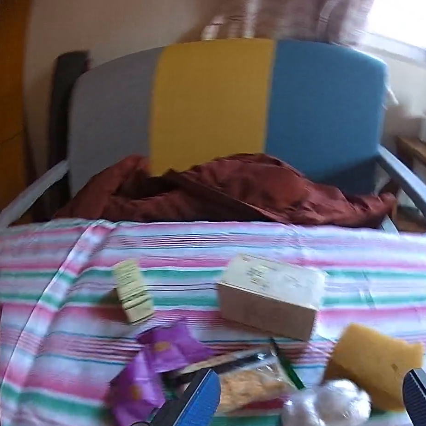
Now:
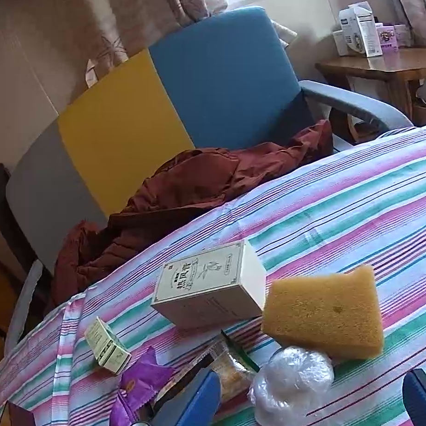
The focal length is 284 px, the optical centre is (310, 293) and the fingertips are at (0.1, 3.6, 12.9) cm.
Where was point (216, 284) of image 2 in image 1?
[293, 299]
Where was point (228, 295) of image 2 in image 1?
[298, 312]
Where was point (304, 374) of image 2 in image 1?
[353, 405]
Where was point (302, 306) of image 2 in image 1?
[371, 352]
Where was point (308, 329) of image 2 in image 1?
[371, 372]
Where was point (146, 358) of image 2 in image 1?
[183, 327]
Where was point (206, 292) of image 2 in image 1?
[281, 301]
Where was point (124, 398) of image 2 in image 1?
[148, 354]
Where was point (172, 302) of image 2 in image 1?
[240, 292]
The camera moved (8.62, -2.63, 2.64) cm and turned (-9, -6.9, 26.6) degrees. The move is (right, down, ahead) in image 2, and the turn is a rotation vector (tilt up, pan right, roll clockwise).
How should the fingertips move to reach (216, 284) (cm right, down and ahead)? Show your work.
Match in image 1: (293, 299)
Lens distortion: small
With the camera's turn undone = (293, 299) rotated by (9, 6.9, -26.6) degrees = (320, 255)
Parallax in x = 320 - 216 = 104 px
Pixels from centre = 320 - 310 = 10 px
Depth = (focal length * move right - pixels from centre * move ahead) / parallax = (284 * 8.62 - 10 * 2.64) / 104 = (2448.08 - 26.4) / 104 = 2421.68 / 104 = 23.3 cm
Right of the camera: about -8.0 cm
Down from the camera: about -0.7 cm
From the fingertips = (right, down, depth) - fingertips = (-8.0, -0.7, 23.3) - (0.1, 3.6, 12.9) = (-8.1, -4.3, 10.4) cm
If I closed now, would that point be between the fingertips? no
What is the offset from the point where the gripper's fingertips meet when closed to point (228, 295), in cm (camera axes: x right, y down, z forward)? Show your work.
Match in image 1: (298, 312)
Lens distortion: small
With the camera's turn undone = (298, 312) rotated by (9, 6.9, -26.6) degrees = (331, 264)
Parallax in x = 331 - 228 = 103 px
Pixels from centre = 331 - 310 = 21 px
Depth = (focal length * move right - pixels from centre * move ahead) / parallax = (284 * 8.62 - 21 * 2.64) / 103 = (2448.08 - 55.44) / 103 = 2392.64 / 103 = 23.2 cm
Right of the camera: about -6.9 cm
Down from the camera: about 0.2 cm
From the fingertips = (right, down, depth) - fingertips = (-6.9, 0.2, 23.2) - (0.1, 3.6, 12.9) = (-7.0, -3.4, 10.3) cm
If I closed now, would that point be between the fingertips? no
